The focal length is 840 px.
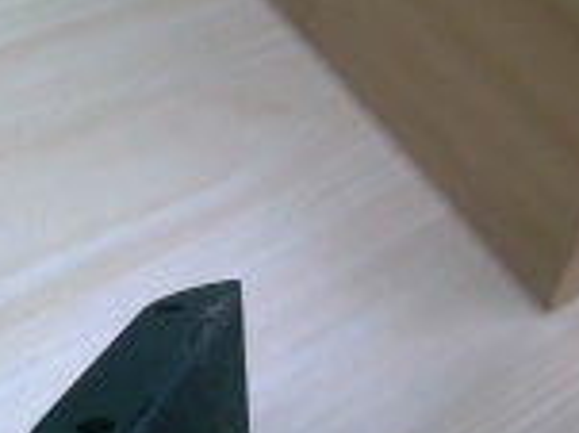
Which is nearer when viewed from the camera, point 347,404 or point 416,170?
point 347,404

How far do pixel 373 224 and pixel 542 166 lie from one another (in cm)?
4.2

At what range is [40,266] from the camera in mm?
165

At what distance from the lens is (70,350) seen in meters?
0.15

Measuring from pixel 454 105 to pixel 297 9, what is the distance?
0.06m

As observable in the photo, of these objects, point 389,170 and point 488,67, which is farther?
point 389,170

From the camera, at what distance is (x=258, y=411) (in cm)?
14.3

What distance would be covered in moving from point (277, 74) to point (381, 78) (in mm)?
31

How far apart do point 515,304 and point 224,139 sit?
0.233 feet

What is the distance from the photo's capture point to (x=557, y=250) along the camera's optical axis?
0.14m

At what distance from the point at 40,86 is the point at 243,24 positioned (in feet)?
0.16

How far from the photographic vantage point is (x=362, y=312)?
15.4cm

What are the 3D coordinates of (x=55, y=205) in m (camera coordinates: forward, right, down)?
(0.174, -0.045, -0.002)

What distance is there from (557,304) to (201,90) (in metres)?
0.09

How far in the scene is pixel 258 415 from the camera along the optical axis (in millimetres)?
143

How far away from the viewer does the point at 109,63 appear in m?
0.20

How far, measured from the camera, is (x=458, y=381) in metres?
0.14

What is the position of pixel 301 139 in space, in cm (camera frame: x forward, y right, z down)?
(18.2, 0.3, -1.6)

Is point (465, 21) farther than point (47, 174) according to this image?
No

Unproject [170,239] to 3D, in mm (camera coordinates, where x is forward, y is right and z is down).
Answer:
(167, -22, 5)

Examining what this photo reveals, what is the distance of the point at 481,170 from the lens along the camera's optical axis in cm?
15.2
